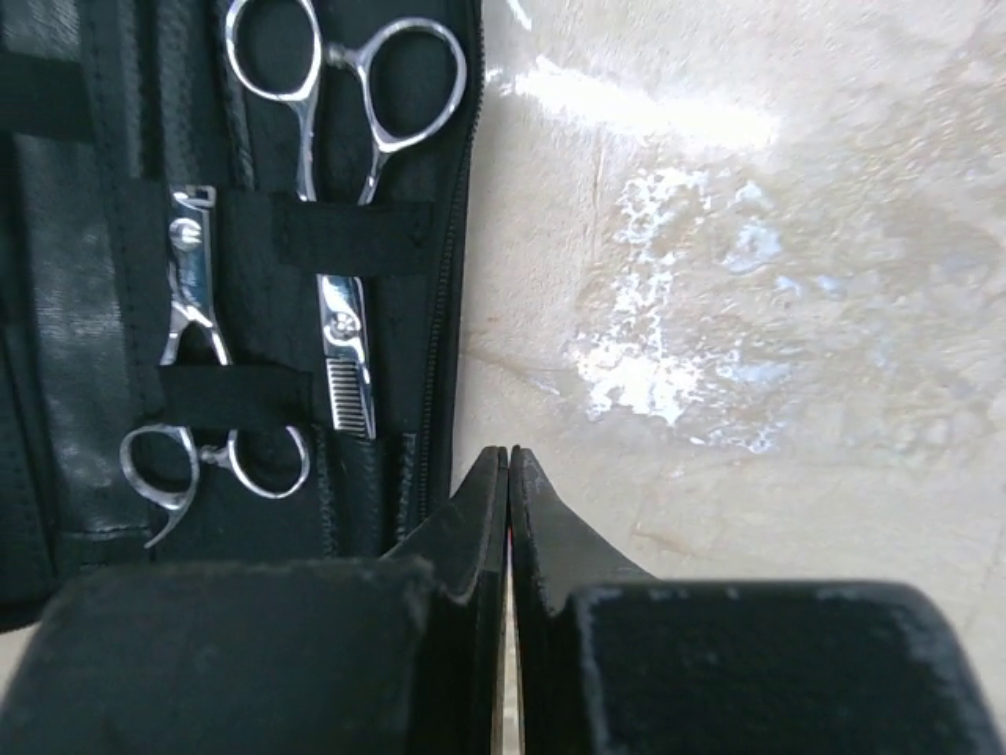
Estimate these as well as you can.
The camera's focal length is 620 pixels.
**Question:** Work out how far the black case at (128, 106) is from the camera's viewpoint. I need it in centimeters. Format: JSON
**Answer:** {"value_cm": 14.8}

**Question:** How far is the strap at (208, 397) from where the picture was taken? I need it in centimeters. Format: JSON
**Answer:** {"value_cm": 17.5}

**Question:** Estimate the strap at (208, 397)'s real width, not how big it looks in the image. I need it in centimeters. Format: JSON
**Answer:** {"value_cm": 1.9}

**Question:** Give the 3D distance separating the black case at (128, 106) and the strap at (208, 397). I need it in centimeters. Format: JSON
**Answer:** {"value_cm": 7.6}

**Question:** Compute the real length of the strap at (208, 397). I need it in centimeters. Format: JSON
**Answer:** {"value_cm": 4.1}

